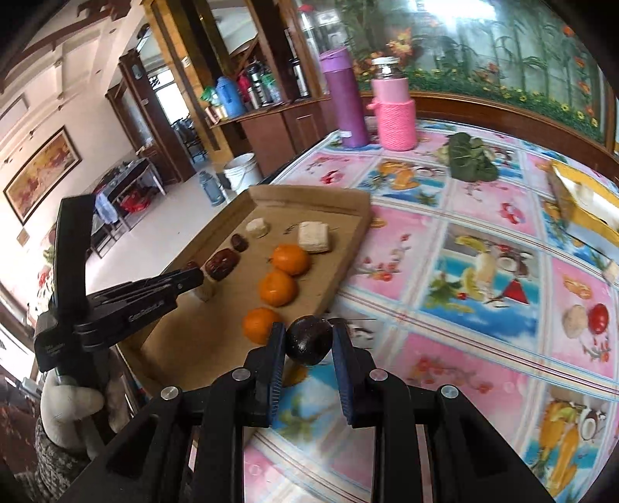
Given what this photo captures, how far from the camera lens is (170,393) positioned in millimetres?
64

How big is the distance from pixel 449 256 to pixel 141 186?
4.66 meters

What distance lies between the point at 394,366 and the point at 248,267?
7.64 inches

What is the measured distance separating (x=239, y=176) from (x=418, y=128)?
1.65 meters

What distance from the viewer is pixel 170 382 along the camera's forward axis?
20.0cm

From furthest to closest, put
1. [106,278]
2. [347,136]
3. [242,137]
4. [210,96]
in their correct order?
1. [106,278]
2. [242,137]
3. [210,96]
4. [347,136]

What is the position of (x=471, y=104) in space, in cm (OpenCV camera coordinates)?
(78.2, -76.9, 71.4)

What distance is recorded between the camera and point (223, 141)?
6.053 feet

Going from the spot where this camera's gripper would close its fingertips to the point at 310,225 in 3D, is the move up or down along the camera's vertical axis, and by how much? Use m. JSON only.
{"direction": "up", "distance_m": 0.080}

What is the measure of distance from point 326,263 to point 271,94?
1.71m

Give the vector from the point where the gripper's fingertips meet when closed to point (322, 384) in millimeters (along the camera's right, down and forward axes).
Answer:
(12, 56, 42)

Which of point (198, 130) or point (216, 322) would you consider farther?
point (198, 130)

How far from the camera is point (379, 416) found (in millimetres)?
63

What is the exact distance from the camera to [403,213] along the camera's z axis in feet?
0.90

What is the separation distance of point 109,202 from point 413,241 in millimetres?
3632

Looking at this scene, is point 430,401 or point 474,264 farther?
point 474,264

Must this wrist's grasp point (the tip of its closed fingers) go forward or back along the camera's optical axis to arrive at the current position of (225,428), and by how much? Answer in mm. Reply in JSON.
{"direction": "back", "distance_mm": 76}

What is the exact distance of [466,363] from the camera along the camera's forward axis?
14.5 cm

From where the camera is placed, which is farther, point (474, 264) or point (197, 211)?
point (197, 211)

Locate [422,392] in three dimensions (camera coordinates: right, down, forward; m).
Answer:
(0.043, 0.046, 0.070)

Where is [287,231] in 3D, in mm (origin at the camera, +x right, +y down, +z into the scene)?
(-24, -45, 303)

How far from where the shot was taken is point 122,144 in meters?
3.19

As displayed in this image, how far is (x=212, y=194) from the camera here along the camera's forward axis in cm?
209.2

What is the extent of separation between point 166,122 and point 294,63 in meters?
2.69

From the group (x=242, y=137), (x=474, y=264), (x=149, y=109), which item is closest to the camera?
(x=474, y=264)

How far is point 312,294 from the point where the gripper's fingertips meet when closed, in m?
0.10

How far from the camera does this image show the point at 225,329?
0.23m
